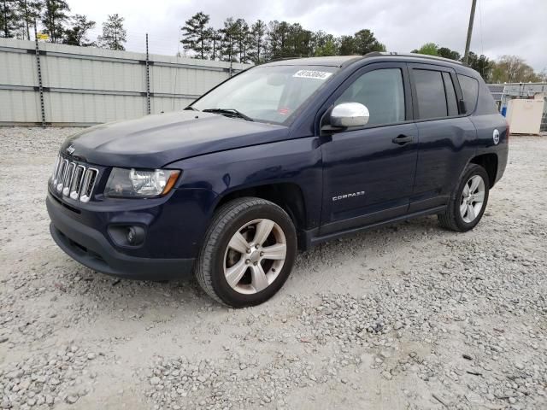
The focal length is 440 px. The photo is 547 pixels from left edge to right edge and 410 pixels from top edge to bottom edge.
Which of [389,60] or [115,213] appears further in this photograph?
[389,60]

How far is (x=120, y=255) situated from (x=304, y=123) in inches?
61.6

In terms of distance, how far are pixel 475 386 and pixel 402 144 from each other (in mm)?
2032

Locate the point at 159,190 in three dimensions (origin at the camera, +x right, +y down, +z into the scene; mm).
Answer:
(-687, -85, 2646)

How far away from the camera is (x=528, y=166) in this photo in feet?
32.8

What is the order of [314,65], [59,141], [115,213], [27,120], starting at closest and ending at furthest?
1. [115,213]
2. [314,65]
3. [59,141]
4. [27,120]

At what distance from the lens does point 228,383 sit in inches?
93.2

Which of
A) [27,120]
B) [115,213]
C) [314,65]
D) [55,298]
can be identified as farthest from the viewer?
[27,120]

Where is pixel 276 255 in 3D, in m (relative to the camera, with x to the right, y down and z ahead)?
(0.02, 0.36, 3.15)

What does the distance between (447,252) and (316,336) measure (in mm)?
2112

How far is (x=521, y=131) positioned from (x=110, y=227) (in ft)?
66.8

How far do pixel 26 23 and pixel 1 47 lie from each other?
80.1 ft

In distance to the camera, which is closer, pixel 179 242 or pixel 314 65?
pixel 179 242

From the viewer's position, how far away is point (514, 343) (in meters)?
2.80

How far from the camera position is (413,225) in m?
5.11

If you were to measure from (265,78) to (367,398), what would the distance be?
110 inches

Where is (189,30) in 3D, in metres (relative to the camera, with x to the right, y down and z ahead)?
(-8.56, -17.77, 44.66)

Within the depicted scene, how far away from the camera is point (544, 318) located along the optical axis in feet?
10.3

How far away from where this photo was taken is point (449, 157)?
4.27 meters

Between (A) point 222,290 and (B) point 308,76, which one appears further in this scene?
(B) point 308,76

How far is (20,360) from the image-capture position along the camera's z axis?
2.46m

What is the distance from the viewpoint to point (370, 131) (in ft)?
11.7

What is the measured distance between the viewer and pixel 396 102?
387 cm
